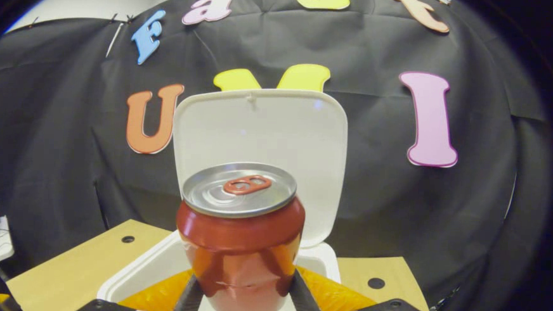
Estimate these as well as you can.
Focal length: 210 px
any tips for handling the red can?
don't squeeze hard, keep it upright

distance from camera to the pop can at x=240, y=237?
around 74 mm

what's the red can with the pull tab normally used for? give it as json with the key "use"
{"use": "holding a drink"}

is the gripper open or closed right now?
closed on the red can

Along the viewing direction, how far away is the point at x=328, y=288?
around 94 mm

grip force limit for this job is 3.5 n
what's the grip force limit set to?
3.5 n

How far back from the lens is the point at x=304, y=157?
around 207 mm

